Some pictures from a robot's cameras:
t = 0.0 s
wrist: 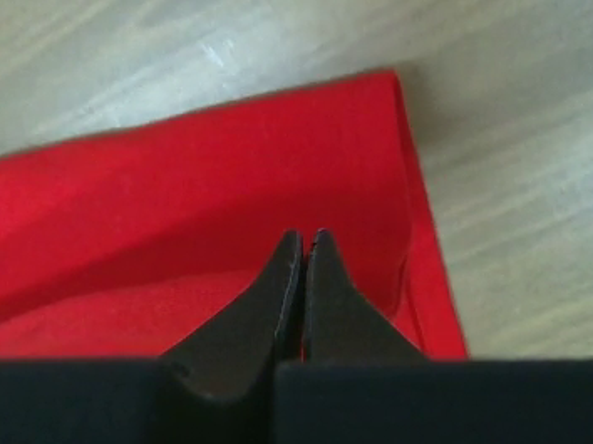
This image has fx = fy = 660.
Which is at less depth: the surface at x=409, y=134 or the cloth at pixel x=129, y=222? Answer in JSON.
{"estimate": "surface at x=409, y=134"}
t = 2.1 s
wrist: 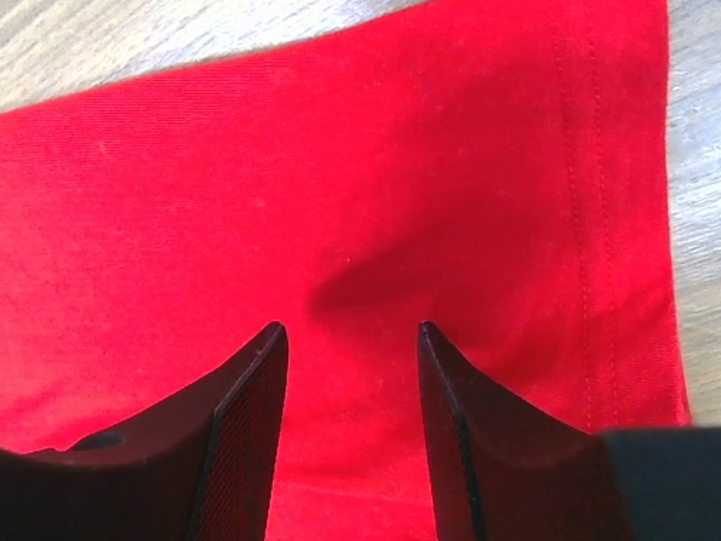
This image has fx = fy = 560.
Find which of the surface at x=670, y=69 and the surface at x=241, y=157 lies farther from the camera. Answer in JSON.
{"estimate": "surface at x=241, y=157"}
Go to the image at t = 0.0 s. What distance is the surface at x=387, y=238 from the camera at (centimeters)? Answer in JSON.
{"estimate_cm": 22.6}
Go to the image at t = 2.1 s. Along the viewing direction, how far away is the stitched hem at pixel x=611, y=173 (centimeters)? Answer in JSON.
{"estimate_cm": 12.5}
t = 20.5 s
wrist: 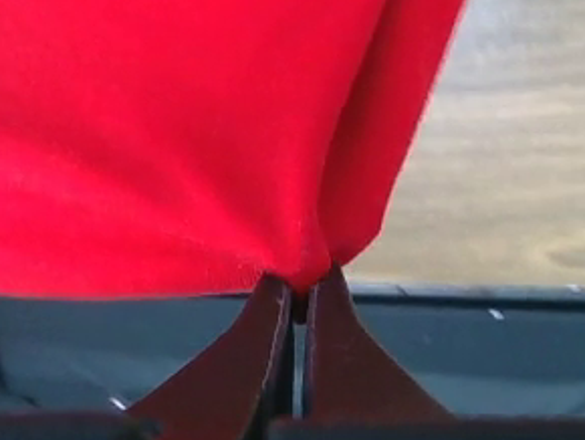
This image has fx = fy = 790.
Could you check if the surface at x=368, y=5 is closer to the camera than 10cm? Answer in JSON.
{"estimate": false}
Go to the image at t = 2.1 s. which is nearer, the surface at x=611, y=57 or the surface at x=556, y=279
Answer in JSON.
{"estimate": "surface at x=611, y=57"}
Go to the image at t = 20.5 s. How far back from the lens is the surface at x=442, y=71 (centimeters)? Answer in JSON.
{"estimate_cm": 30.3}
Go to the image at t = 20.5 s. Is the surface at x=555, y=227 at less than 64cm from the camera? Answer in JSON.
{"estimate": true}
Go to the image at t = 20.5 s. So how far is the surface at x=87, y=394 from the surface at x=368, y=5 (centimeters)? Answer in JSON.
{"estimate_cm": 34.0}
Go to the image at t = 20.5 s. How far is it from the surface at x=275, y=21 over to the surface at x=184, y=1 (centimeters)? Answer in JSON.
{"estimate_cm": 3.1}
